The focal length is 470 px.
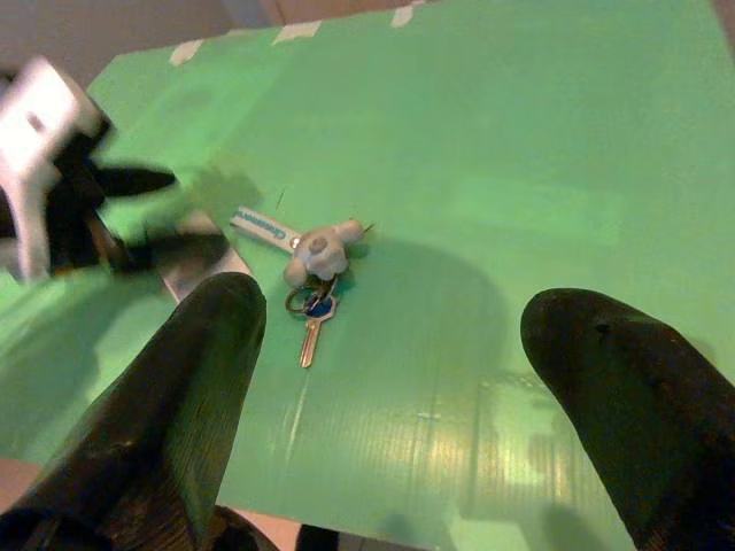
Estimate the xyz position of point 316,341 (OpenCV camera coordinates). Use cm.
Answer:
(-2.9, 3.8, 25.8)

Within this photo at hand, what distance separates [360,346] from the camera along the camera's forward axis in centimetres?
25.0

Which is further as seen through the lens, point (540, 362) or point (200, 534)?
point (540, 362)

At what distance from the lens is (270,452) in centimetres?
23.1

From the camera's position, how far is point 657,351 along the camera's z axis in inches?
2.67

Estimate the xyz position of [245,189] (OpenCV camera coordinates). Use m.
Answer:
(-0.093, -0.063, 0.350)

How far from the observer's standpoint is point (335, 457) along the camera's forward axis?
220 mm

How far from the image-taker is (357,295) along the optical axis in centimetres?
26.8

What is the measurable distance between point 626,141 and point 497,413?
18.7cm

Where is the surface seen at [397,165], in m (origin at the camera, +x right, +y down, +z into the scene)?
(0.021, -0.074, 0.320)

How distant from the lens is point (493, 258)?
0.257m

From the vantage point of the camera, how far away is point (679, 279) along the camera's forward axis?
0.726ft

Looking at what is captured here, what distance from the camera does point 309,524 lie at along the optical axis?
0.207m

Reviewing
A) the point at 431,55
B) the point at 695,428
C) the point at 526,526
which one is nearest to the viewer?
the point at 695,428

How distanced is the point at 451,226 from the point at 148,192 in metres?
0.206

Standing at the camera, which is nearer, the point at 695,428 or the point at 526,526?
the point at 695,428

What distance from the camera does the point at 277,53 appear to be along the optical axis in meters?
0.465

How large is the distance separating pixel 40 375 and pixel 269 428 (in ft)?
0.564

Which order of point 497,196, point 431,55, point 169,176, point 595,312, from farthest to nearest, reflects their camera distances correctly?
point 431,55 > point 169,176 > point 497,196 > point 595,312

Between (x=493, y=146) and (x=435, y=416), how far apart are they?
18.3cm

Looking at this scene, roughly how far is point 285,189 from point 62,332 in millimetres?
182

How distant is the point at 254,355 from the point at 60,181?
190 mm

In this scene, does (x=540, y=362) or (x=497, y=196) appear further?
(x=497, y=196)
